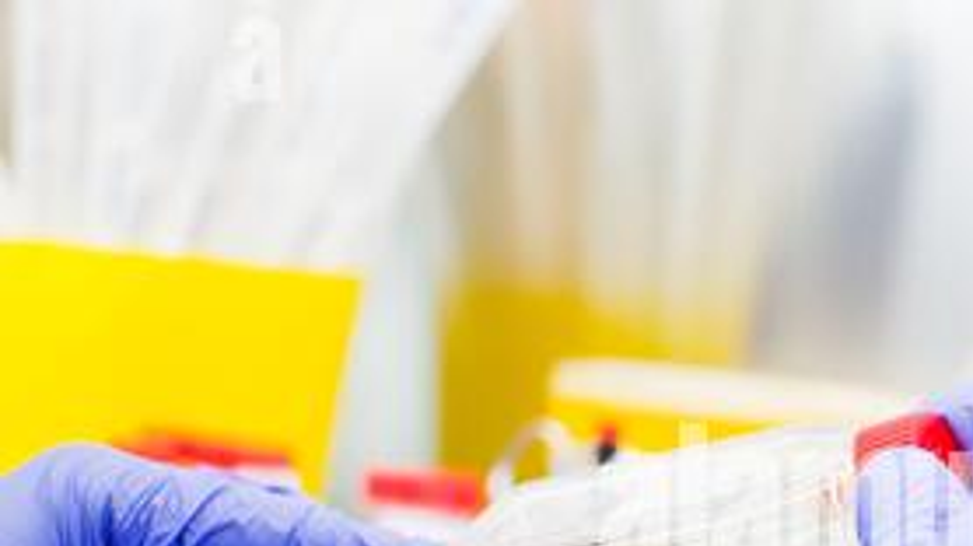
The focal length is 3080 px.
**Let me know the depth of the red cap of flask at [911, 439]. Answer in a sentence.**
From where the picture was taken, the red cap of flask at [911, 439] is about 715mm away.

